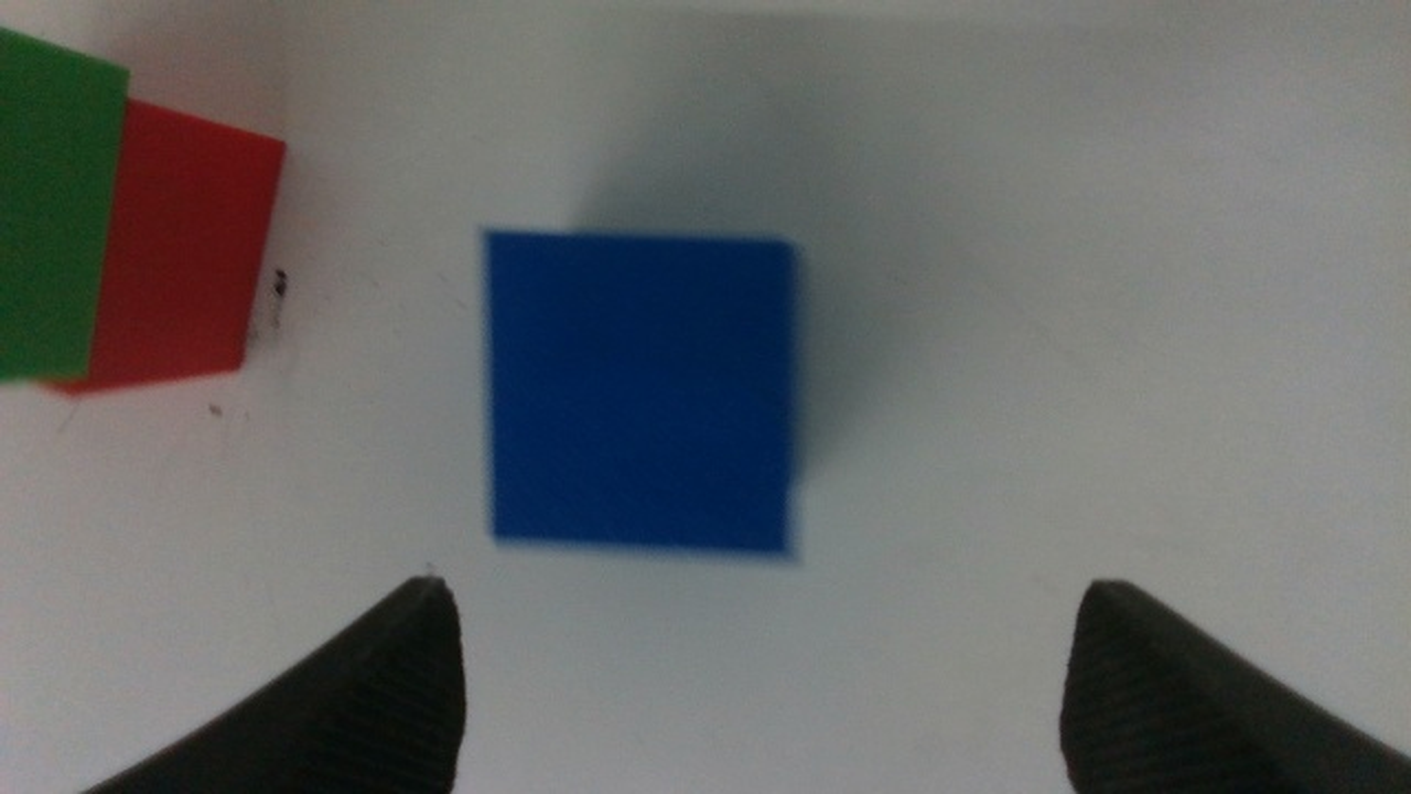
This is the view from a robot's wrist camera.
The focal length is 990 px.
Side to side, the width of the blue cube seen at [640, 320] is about 5 centimetres.
